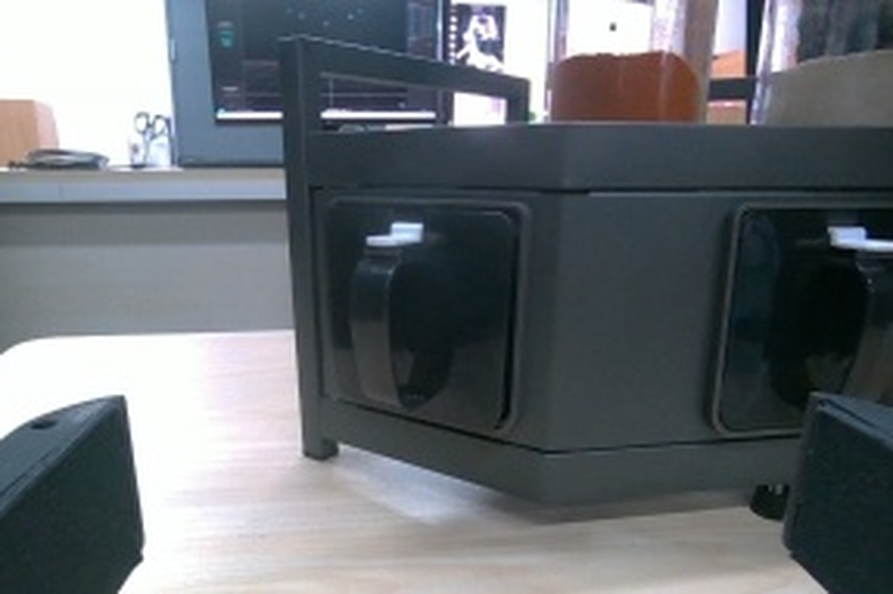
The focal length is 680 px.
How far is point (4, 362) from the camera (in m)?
0.447
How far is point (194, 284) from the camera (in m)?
1.568
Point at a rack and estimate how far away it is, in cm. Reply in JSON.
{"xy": [639, 293], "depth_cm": 20.8}
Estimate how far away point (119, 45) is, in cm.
354.8
